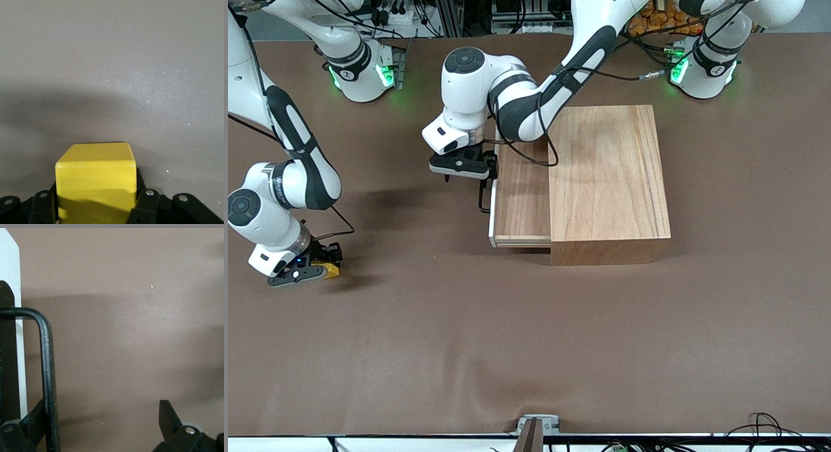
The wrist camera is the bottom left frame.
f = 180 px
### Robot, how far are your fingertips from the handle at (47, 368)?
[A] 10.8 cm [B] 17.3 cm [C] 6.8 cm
C

